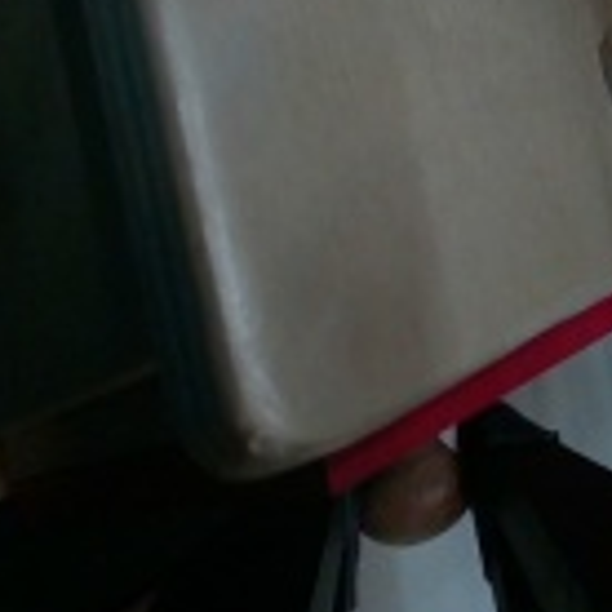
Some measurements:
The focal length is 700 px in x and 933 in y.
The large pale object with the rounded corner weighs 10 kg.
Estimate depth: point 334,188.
0.078 metres

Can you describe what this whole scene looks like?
A large beige-grey object with a rounded corner fills most of this dim, blurry close-up, with a bright red strip along its lower edge. Dark gripper jaws reach in from the bottom, with a rounded brown thing between them. The left side is very dark, with a hint of teal beside the pale surface.

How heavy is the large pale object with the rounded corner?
The large pale object weighs 10 kg.

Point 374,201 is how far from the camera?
0.082 metres

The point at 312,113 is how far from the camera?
0.077 metres

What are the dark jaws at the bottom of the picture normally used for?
Grasping and picking things up

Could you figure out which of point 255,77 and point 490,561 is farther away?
point 490,561

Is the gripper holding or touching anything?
Seemingly a rounded brown object between its jaws

